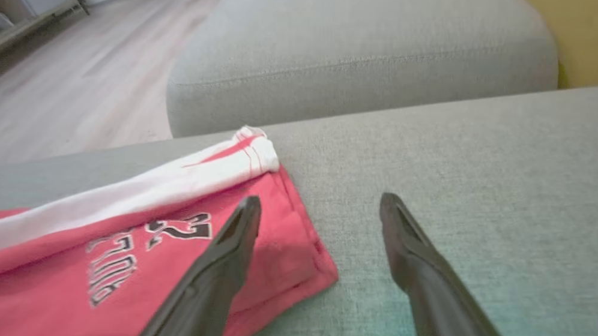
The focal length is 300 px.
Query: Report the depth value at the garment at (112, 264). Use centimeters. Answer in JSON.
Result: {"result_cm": 13.9}
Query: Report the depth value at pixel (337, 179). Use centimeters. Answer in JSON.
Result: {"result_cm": 17.8}
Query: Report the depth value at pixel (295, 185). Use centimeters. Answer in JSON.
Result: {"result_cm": 18.1}
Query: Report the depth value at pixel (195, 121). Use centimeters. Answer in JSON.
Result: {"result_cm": 43.4}
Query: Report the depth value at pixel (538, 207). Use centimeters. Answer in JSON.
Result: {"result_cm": 13.6}
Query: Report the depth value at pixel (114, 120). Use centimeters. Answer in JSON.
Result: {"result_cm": 109.8}
